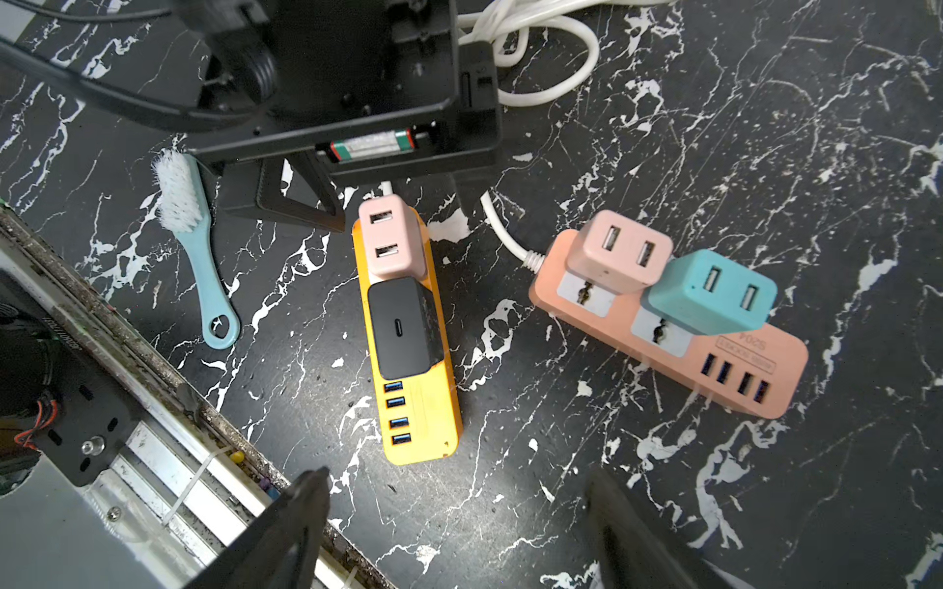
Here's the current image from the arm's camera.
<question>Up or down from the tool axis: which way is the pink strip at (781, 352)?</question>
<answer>Down</answer>
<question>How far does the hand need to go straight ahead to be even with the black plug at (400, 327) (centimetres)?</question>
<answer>9.0 centimetres</answer>
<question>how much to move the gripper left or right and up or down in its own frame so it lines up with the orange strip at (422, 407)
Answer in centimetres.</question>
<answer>2.4 centimetres left and 6.4 centimetres down</answer>
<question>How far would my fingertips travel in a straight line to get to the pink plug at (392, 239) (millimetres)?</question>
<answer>123 millimetres</answer>
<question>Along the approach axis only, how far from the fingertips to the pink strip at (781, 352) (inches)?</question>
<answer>4.0 inches</answer>
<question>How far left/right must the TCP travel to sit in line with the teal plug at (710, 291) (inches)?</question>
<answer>4.8 inches right</answer>
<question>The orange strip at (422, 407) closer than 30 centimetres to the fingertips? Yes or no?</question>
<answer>Yes</answer>
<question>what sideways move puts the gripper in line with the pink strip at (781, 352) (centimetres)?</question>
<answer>19.1 centimetres right</answer>
